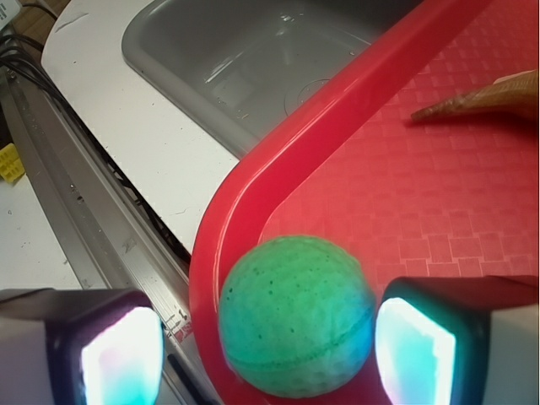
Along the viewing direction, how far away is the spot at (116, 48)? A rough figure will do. Approximately 8 in.
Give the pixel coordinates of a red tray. (253, 180)
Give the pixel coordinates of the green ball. (295, 317)
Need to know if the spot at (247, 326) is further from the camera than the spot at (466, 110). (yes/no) No.
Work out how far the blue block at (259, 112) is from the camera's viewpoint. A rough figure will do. Not found.
